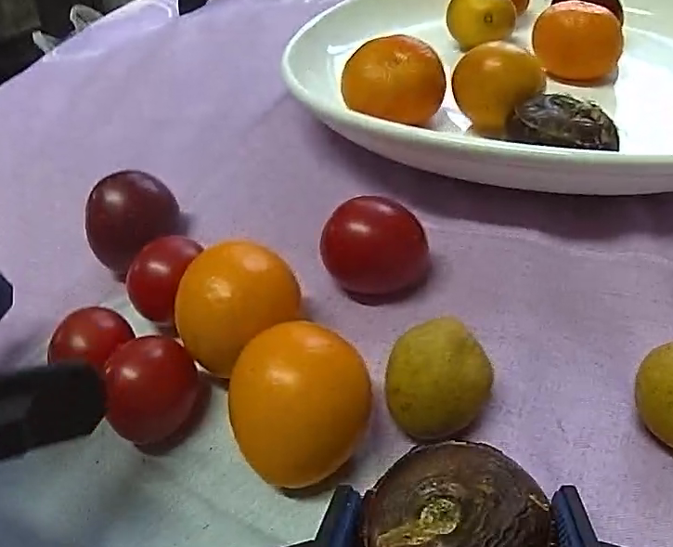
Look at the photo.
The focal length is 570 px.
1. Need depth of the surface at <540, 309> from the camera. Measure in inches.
About 6.3 in from the camera.
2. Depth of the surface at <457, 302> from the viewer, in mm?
Roughly 170 mm.
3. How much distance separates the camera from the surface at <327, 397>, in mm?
124 mm, roughly.
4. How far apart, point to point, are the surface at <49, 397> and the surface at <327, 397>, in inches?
Somewhere around 2.5 in.
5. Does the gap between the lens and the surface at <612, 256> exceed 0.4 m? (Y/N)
N.
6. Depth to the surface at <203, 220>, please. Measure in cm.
That's 23.2 cm.
